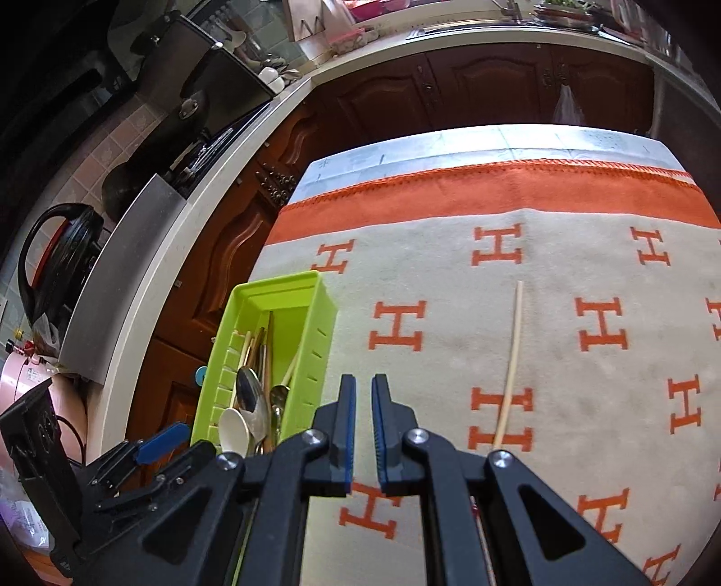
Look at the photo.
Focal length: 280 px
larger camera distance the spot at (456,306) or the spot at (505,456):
The spot at (456,306)
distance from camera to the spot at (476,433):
6.4 inches
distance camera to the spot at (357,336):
9.5 inches
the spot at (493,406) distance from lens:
6.6 inches
